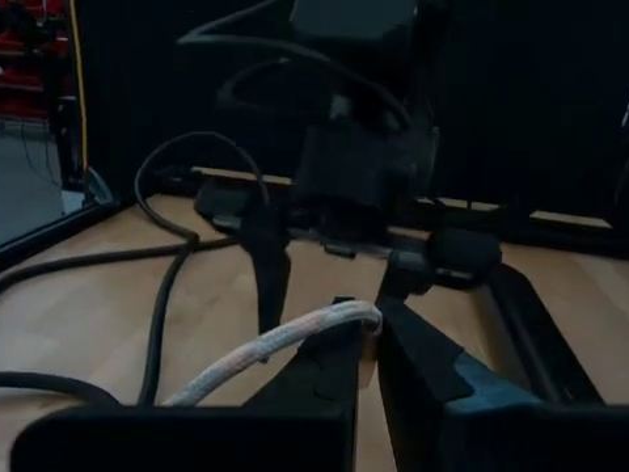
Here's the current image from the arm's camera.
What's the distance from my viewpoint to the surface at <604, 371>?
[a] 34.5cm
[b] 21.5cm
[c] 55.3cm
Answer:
[a] 34.5cm
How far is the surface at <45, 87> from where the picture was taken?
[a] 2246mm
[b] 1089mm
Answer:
[a] 2246mm
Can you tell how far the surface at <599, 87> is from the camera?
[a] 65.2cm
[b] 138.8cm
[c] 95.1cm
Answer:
[a] 65.2cm
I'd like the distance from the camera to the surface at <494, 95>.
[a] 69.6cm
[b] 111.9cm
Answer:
[a] 69.6cm
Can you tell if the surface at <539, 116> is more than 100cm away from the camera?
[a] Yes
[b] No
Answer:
[b] No
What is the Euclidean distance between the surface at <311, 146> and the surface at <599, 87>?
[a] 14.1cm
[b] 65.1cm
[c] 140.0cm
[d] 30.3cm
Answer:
[b] 65.1cm
